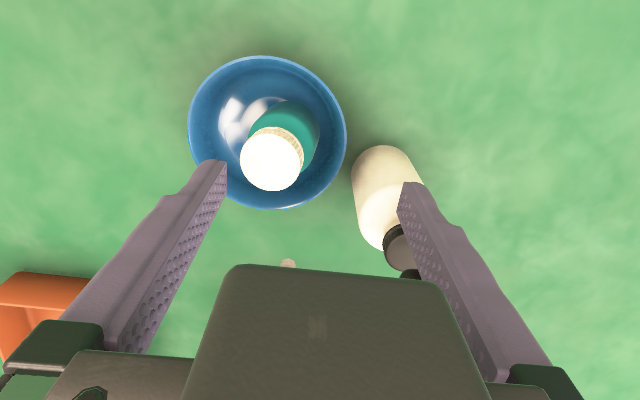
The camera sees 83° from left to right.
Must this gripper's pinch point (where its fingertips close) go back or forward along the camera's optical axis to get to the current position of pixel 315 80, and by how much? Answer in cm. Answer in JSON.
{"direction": "forward", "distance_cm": 3.1}

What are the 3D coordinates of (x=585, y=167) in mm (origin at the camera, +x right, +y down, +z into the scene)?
(192, -23, 259)

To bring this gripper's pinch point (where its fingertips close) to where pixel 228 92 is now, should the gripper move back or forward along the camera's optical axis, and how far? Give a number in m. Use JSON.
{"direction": "forward", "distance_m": 0.056}

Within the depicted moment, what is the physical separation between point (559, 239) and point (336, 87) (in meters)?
0.216

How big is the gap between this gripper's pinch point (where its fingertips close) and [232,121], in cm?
9.9

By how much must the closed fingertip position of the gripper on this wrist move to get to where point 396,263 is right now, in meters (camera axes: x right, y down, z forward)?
(0.040, 0.037, 0.008)

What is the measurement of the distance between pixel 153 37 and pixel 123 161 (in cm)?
9.1

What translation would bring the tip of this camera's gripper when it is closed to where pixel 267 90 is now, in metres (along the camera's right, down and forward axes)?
(-0.031, -0.064, 0.060)

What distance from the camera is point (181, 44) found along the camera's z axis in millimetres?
224

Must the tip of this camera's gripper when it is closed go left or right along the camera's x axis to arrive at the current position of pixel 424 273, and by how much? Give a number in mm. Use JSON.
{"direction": "right", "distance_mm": 39}

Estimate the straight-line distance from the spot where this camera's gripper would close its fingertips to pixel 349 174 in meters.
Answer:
0.099

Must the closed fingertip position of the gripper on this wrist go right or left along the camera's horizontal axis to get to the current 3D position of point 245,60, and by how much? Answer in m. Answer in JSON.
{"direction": "left", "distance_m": 0.038}

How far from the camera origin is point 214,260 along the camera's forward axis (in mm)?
301

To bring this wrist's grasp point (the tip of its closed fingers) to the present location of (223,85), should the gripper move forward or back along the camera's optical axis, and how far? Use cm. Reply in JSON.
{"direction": "forward", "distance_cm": 4.9}

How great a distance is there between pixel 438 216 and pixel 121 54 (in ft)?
0.709

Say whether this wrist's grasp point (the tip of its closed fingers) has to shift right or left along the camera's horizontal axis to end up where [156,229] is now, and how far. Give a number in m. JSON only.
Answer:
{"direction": "left", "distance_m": 0.046}

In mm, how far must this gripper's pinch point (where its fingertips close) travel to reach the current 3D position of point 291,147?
26

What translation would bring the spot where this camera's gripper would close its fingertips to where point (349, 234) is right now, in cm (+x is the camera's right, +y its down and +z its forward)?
(2.6, 3.4, 11.9)

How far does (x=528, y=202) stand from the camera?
273 millimetres

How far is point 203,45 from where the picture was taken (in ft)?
0.735
